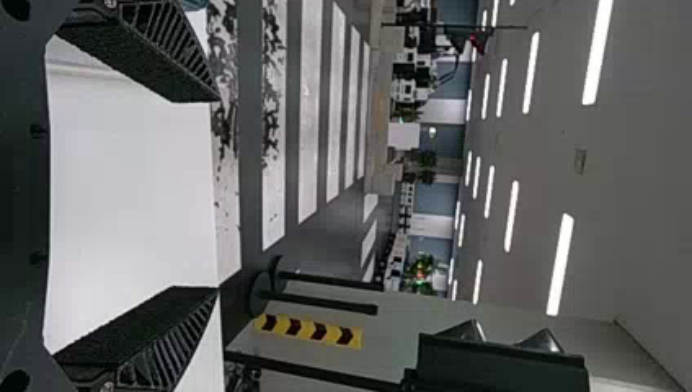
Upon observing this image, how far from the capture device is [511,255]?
19.707ft

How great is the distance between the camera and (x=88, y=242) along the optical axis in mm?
423

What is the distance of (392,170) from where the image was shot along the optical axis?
8.001 m

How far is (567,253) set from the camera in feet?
12.312

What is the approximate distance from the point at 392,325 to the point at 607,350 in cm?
146.2

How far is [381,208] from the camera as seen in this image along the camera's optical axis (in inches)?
377.10

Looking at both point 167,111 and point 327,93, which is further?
point 327,93

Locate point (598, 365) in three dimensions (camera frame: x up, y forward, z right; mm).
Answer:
(-1090, 2235, 1606)

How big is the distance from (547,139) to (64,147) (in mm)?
5357

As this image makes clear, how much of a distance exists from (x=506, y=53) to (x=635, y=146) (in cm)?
607.0

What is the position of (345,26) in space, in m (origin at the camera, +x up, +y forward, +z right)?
(2.084, 4.386, -0.013)

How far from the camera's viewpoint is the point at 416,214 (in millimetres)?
15371

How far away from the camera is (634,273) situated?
2.587m

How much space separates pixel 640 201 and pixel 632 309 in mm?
793

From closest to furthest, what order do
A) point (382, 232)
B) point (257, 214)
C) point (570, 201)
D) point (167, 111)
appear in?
point (167, 111)
point (257, 214)
point (570, 201)
point (382, 232)

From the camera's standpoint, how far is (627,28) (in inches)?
116.72

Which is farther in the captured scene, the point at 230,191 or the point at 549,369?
the point at 230,191

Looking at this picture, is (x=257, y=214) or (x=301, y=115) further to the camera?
(x=301, y=115)

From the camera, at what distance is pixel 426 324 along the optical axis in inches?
105.94

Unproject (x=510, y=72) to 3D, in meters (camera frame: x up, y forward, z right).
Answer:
(2.543, 7.347, 3.419)

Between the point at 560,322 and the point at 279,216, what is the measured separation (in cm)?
235.5

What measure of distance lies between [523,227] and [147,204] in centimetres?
589.0

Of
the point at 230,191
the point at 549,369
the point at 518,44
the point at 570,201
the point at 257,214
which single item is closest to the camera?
the point at 549,369
